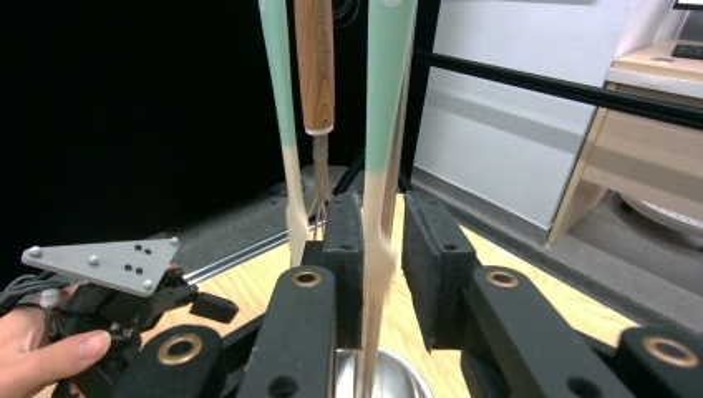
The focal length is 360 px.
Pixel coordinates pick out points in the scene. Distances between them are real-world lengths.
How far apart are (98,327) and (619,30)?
1.397 metres

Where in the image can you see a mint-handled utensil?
(382,150)

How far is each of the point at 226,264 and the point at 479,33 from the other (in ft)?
4.297

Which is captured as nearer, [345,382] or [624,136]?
[345,382]

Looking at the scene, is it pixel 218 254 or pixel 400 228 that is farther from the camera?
pixel 218 254

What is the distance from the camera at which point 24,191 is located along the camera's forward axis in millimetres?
1044

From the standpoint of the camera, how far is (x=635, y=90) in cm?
106.3

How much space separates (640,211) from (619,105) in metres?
0.947

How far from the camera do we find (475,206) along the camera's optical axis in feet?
5.450

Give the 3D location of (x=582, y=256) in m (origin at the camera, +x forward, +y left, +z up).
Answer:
(1.418, -0.920, -0.227)

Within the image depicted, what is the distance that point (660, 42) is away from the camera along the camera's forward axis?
1.325 m

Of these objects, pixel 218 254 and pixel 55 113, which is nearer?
pixel 55 113

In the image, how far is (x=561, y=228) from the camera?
142.9 centimetres

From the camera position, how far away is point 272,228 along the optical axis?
161.3cm

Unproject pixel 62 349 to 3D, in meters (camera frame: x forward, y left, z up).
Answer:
(0.223, 0.180, -0.094)

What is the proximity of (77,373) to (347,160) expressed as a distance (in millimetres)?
1677

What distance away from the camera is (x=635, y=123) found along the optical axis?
113.0 cm

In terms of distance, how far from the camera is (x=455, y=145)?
1641 mm
